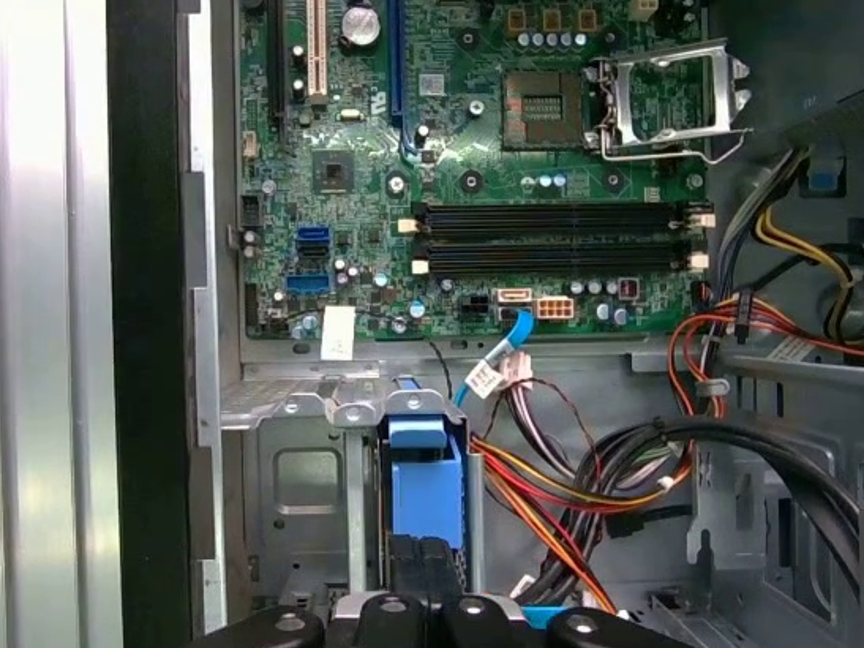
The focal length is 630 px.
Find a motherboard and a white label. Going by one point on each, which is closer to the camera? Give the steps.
Motherboard: pixel (462, 163), depth ~ 32.6 cm
White label: pixel (338, 316), depth ~ 26.9 cm
Compare the depths: 26.9 < 32.6
Answer: white label
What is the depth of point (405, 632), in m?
0.102
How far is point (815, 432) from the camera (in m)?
0.252
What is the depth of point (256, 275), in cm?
32.3
